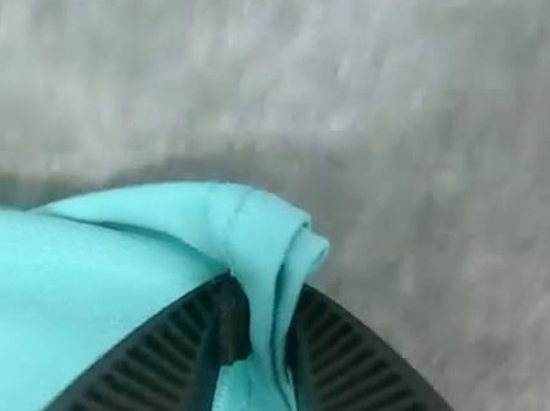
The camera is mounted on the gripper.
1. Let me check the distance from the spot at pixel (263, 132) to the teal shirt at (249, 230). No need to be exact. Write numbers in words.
three centimetres
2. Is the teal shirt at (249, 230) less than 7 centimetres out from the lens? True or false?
false
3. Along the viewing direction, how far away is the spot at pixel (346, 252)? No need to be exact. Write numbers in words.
fourteen centimetres
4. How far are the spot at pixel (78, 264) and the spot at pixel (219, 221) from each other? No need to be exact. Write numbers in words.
three centimetres
